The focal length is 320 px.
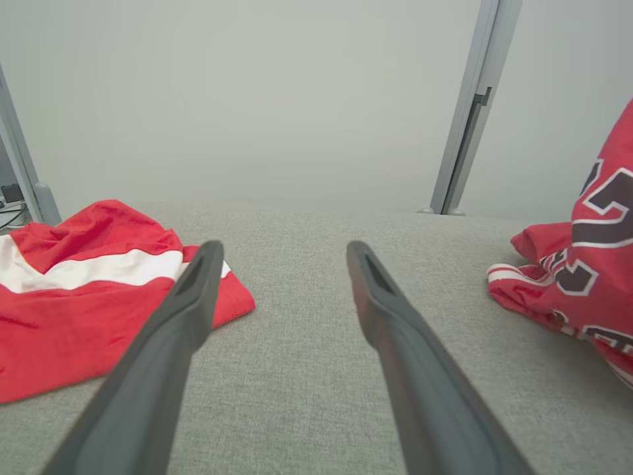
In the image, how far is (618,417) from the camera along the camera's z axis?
8.14 inches

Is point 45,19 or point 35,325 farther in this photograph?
point 45,19

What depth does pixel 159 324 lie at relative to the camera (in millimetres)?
68

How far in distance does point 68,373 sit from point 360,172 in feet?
2.060

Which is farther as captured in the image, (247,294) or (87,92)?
(87,92)

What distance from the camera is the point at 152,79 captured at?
2.082 ft

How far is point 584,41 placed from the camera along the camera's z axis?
22.57 inches

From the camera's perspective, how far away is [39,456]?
166 mm

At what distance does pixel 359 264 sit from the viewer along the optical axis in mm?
93

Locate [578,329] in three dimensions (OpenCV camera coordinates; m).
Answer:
(0.197, 0.069, 0.251)

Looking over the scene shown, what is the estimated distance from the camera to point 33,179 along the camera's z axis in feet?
2.557

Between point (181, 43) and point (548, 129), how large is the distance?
747 millimetres

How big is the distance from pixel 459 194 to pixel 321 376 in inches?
25.38

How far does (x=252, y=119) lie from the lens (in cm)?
67.1

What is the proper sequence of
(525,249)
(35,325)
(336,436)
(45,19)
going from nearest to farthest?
(336,436), (35,325), (525,249), (45,19)

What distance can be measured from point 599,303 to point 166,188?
79.8 centimetres

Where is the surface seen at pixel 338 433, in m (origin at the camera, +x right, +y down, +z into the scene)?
(0.013, 0.115, 0.191)

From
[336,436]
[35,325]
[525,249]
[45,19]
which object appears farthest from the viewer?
[45,19]

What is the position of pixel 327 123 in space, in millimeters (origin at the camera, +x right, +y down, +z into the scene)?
(22, -239, 670)

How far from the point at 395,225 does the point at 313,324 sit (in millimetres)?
196

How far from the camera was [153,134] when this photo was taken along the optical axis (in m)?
0.697

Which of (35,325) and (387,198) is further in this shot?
(387,198)

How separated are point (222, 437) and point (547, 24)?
0.774 metres
